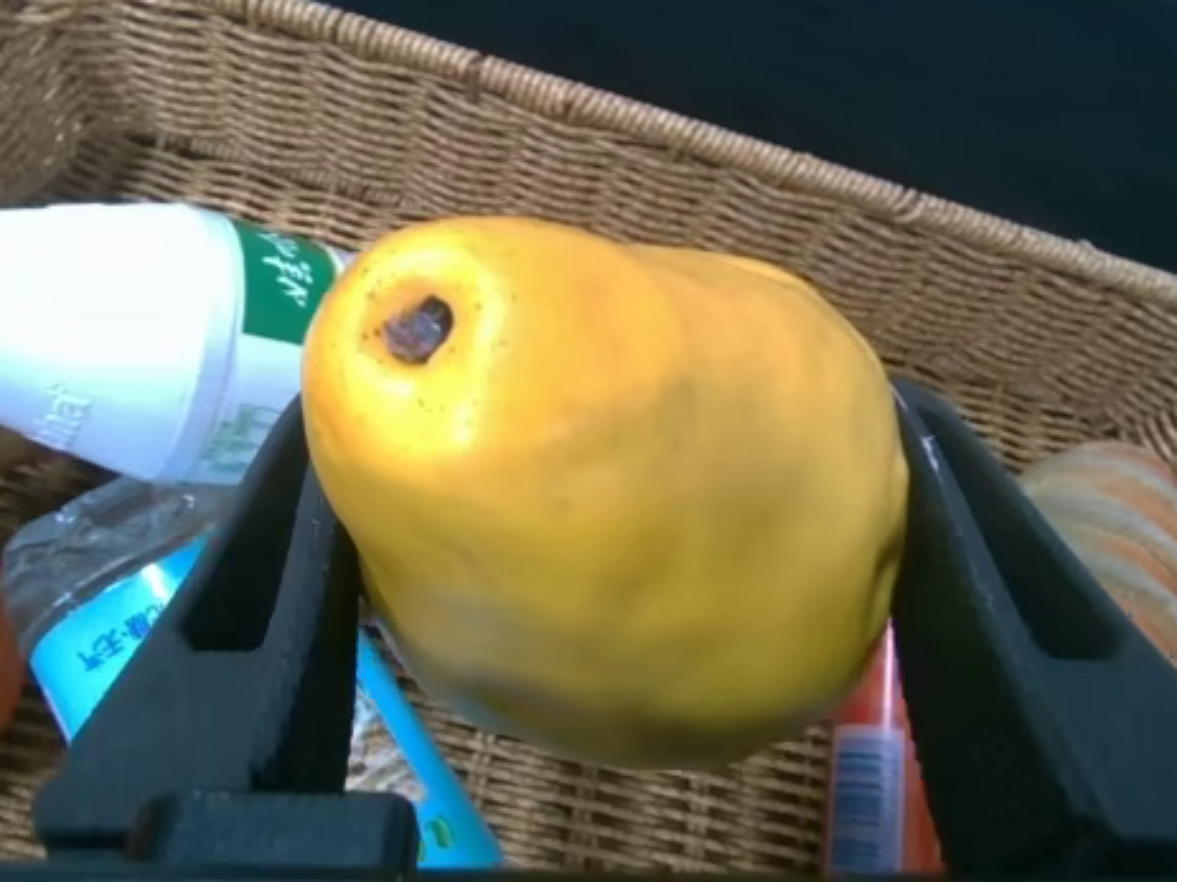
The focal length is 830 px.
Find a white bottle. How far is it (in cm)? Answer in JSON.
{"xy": [97, 321], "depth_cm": 12.7}
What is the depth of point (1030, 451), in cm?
29.0
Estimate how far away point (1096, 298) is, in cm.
25.5
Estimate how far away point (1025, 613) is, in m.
0.091
